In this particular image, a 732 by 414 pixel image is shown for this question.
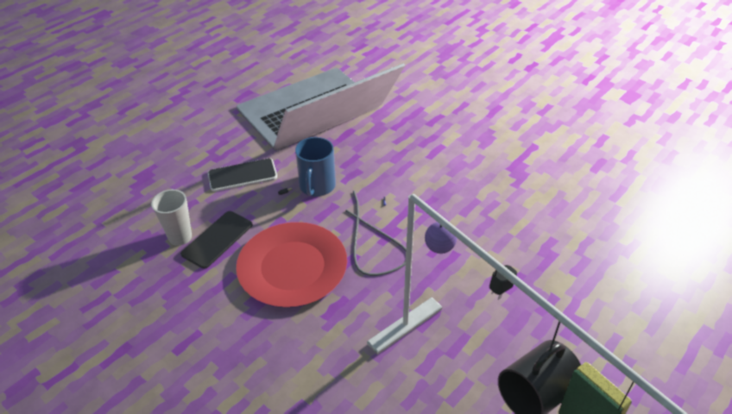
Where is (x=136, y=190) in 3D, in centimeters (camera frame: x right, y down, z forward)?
(-52.9, -3.9, 149.7)

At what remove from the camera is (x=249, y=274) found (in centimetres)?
129.9

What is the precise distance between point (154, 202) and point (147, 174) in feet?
0.792

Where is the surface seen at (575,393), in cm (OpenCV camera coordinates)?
(28.1, 25.1, 87.1)

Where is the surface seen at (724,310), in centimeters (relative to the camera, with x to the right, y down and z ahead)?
(68.3, 19.8, 123.5)

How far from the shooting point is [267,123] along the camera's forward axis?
5.408 feet

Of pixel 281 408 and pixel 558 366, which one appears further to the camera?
pixel 281 408

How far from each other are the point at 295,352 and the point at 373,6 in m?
1.312

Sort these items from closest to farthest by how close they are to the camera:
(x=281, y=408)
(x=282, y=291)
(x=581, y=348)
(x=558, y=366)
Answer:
(x=558, y=366) < (x=281, y=408) < (x=581, y=348) < (x=282, y=291)

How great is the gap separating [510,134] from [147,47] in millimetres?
1107

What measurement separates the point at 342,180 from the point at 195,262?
38.8 cm

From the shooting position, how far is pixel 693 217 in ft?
4.629

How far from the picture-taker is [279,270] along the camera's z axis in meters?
1.315

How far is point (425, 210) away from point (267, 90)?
94.9 cm

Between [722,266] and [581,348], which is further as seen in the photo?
[722,266]

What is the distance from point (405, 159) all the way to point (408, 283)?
506 millimetres

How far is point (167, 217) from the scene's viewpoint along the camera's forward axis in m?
1.300

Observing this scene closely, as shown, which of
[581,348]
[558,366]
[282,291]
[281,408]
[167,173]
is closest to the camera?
[558,366]

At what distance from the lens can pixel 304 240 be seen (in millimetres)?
1371

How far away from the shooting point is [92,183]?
151.6cm

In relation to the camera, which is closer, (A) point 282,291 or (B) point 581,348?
(B) point 581,348

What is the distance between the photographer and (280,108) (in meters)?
1.697

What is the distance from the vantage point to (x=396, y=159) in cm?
156.3
